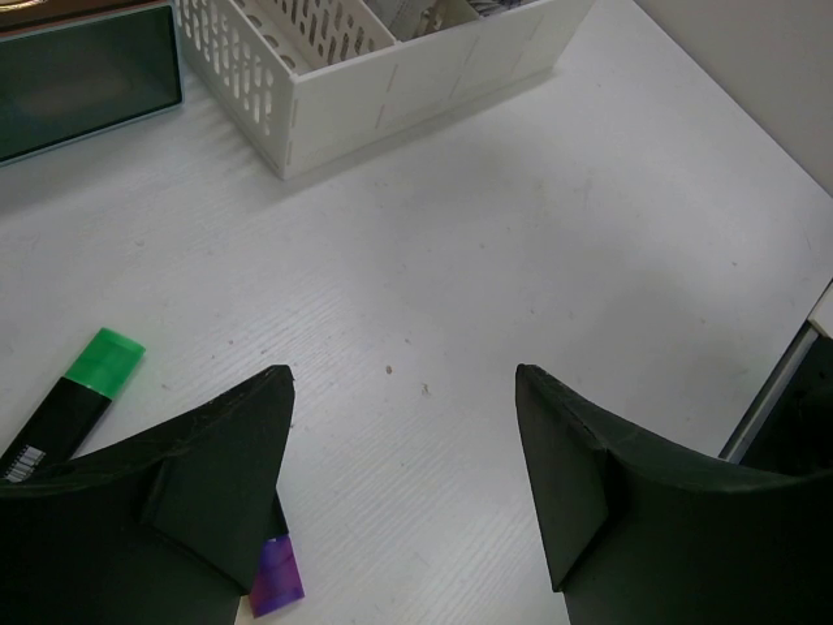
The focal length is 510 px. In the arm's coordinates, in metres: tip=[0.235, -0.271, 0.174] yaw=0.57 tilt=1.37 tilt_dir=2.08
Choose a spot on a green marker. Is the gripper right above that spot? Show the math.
Green marker: pixel (76, 402)
Where the gripper would land: (322, 474)
Offset right in the picture: about -0.129 m
Offset up in the picture: about 0.025 m
Picture right, in the arm's axes = (cos(yaw), sin(yaw)) = (cos(0.57), sin(0.57)) = (0.842, 0.540)
Picture up, in the arm's axes = (-sin(yaw), cos(yaw)) = (-0.540, 0.842)
Move = offset right * picture right + offset up * picture up = -0.129 * (0.842, 0.540) + 0.025 * (-0.540, 0.842) = (-0.122, -0.049) m
Target = tip + move = (0.235, -0.271) + (-0.122, -0.049) = (0.113, -0.320) m
Distance to move = sqrt((-0.122)^2 + (-0.049)^2) = 0.131 m
Lined up (within 0.02 m)? 0.131 >= 0.02, so no
